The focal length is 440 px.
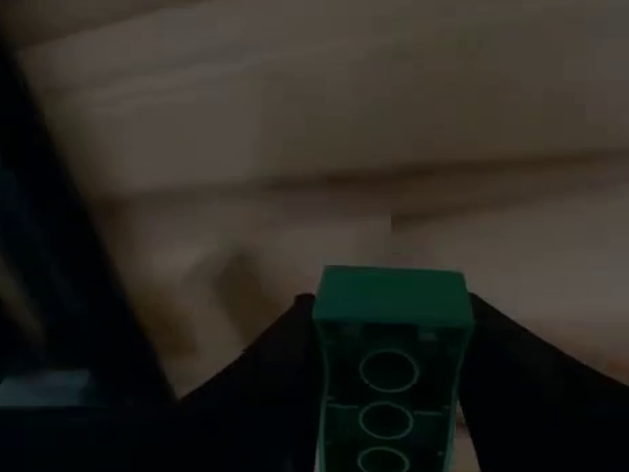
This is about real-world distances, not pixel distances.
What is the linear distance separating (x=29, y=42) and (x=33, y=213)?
0.051 m

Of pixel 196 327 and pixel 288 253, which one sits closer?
pixel 288 253

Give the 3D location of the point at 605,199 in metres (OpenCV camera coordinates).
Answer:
(0.084, -0.011, 0.119)

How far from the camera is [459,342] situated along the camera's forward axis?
8.1 cm

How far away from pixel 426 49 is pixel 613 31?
4.6 centimetres

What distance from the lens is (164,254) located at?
157 millimetres

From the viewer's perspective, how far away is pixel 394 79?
0.118 metres

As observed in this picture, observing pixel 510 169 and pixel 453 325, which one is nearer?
pixel 453 325

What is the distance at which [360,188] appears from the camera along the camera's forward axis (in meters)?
0.133

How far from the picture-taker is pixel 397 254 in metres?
0.139

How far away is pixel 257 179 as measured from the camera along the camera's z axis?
0.453ft

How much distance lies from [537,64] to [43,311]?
6.83 inches

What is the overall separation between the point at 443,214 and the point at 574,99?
4.7cm

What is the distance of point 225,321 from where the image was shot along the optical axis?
6.44 inches

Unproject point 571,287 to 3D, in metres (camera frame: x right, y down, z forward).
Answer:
(0.082, 0.016, 0.132)

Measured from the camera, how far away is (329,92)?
123mm

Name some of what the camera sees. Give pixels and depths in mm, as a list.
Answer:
- green brick (390,360): 84 mm
